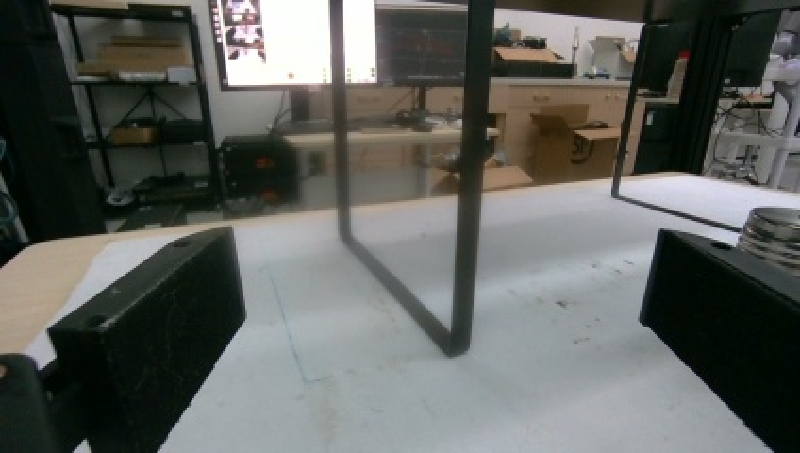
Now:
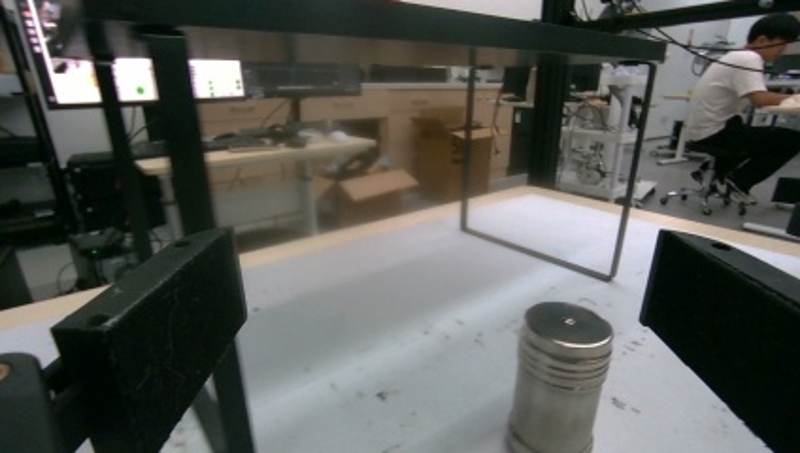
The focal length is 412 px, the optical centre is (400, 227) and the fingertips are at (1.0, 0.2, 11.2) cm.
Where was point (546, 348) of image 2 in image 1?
[779, 234]
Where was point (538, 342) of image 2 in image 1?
[771, 230]
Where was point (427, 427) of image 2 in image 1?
[614, 330]
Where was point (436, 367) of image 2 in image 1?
[612, 291]
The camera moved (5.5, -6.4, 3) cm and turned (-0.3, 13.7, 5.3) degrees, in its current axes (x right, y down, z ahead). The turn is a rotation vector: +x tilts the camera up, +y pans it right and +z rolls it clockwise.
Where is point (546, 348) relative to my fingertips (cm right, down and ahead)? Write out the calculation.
In image 1: (779, 234)
Lens distortion: small
Corrected for the turn = (779, 234) rotated by (0.3, -13.7, -5.3) degrees = (627, 206)
Parallax in y = 206 − 348 = -142 px
Pixels from centre = 206 − 227 = -21 px
Depth = (focal length × move down − pixels from centre × move ahead) ÷ parallax = (412 × (-6.4) − (-21) × 3) ÷ (-142) = (-2636.8 − (-63)) ÷ (-142) = -2573.8 ÷ (-142) = 18.1 cm
Right of the camera = (x − centre x) × depth ÷ focal length = (546 − 400) × 18.1 ÷ 412 = 6.4 cm
Down from the camera = (y − centre y) × depth ÷ focal length = (348 − 227) × 18.1 ÷ 412 = 5.3 cm
Offset = (right, down, depth) − fingertips = (6.4, 5.3, 18.1) − (1.0, 0.2, 11.2) = (5.4, 5.1, 6.9) cm
Is that point where the fingertips would close? no
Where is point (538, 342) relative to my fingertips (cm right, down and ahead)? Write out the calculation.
In image 1: (771, 230)
Lens distortion: small
Corrected for the turn = (771, 230) rotated by (0.3, -13.7, -5.3) degrees = (621, 203)
Parallax in y = 203 − 342 = -139 px
Pixels from centre = 203 − 227 = -24 px
Depth = (focal length × move down − pixels from centre × move ahead) ÷ parallax = (412 × (-6.4) − (-24) × 3) ÷ (-139) = (-2636.8 − (-72)) ÷ (-139) = -2564.8 ÷ (-139) = 18.5 cm
Right of the camera = (x − centre x) × depth ÷ focal length = (538 − 400) × 18.5 ÷ 412 = 6.2 cm
Down from the camera = (y − centre y) × depth ÷ focal length = (342 − 227) × 18.5 ÷ 412 = 5.2 cm
Offset = (right, down, depth) − fingertips = (6.2, 5.2, 18.5) − (1.0, 0.2, 11.2) = (5.2, 5.0, 7.3) cm
Is that point where the fingertips would close? no
